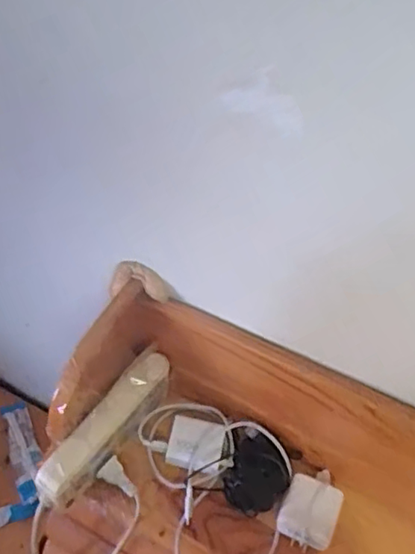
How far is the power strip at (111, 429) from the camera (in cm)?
56.6
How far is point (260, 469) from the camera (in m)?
0.584
